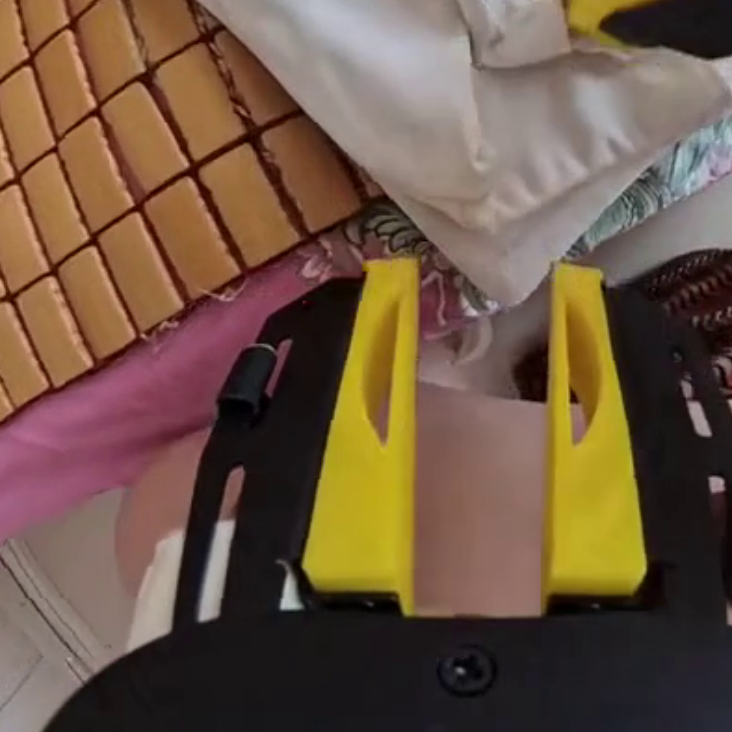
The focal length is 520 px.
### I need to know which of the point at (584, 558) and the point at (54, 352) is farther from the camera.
the point at (54, 352)

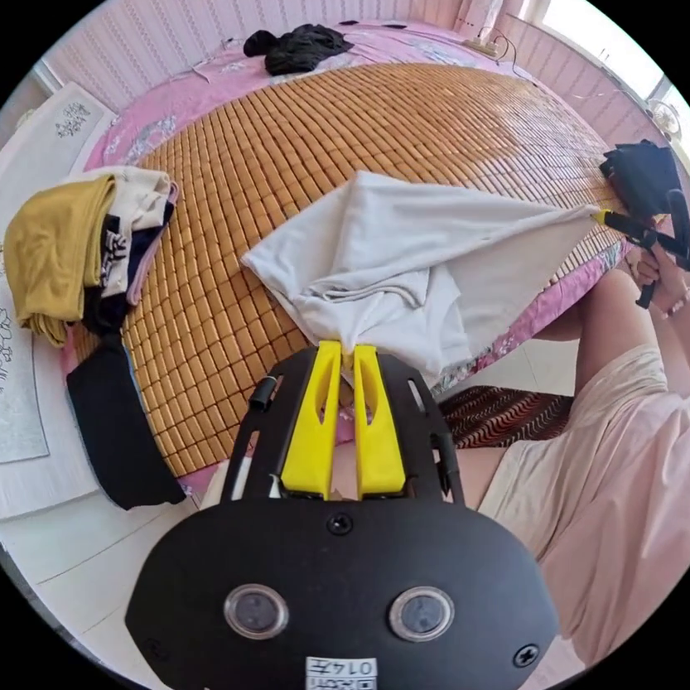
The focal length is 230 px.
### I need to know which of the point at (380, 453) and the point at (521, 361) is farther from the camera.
the point at (521, 361)

